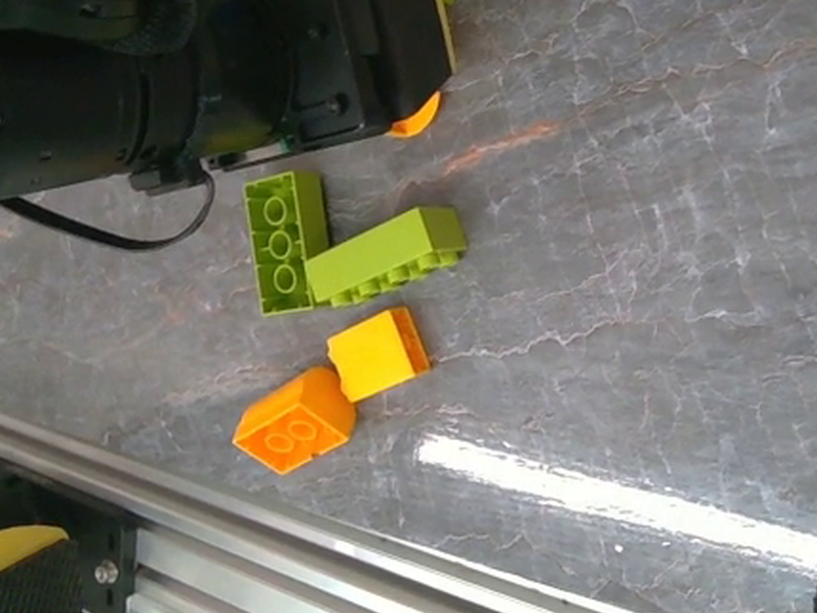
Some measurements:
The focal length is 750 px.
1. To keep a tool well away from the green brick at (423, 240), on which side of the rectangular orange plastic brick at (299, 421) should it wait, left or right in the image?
left
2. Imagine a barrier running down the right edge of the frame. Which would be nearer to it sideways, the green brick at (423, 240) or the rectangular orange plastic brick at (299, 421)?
the green brick
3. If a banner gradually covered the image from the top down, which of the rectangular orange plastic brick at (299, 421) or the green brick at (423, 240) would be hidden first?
the green brick
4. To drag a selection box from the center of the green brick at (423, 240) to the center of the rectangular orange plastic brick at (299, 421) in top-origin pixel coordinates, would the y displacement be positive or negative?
positive
